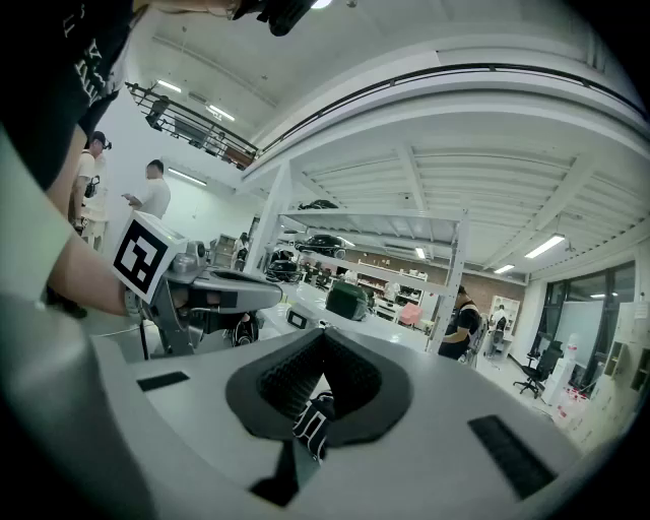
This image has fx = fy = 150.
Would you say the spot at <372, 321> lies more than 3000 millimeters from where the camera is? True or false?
false

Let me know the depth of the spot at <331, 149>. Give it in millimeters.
1533 millimeters

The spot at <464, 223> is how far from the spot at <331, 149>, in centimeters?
152.5 centimeters

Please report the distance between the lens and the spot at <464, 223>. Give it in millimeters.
641 millimeters

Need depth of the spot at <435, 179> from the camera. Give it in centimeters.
165.3 centimeters

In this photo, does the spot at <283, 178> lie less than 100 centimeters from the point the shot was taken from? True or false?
false

